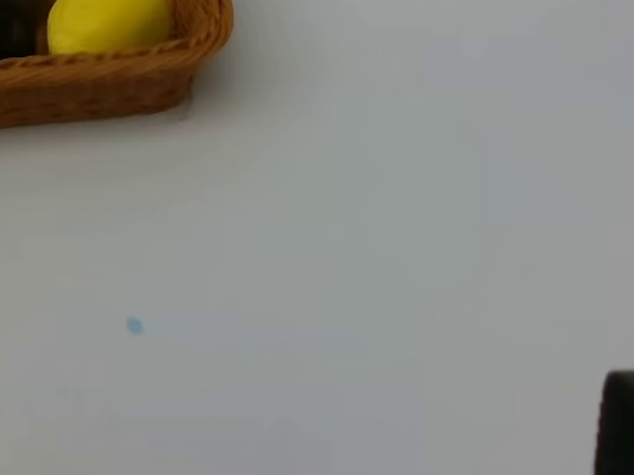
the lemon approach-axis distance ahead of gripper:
42.2 cm
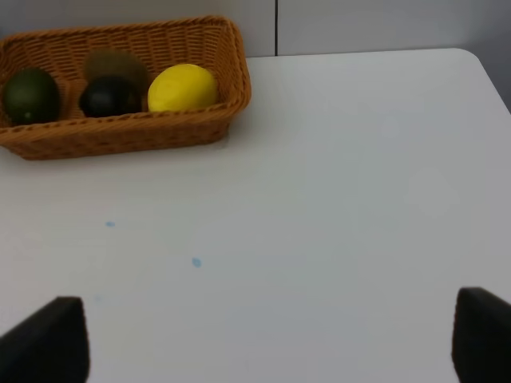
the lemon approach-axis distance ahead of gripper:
42.3 cm
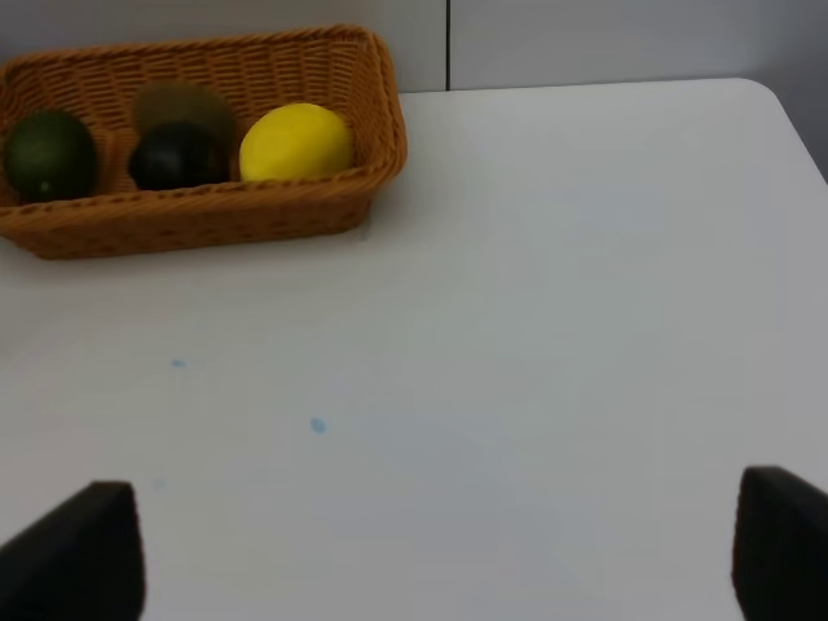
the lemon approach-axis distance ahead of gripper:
42.3 cm
